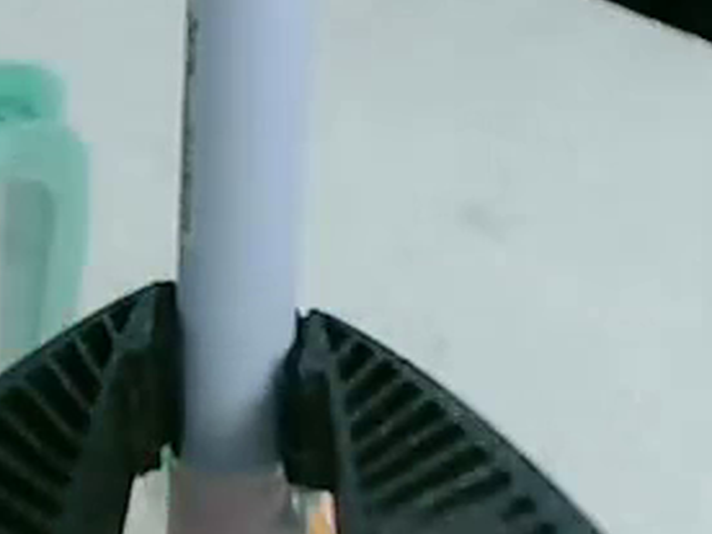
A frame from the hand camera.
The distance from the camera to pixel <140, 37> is 42.1 cm.
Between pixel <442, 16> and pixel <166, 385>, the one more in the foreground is pixel <166, 385>.
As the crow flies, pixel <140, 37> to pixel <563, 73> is 17.0 cm.
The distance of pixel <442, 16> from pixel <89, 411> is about 37.7 cm.
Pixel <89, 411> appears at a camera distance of 11.2 cm.
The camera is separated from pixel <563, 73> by 46.8 cm.
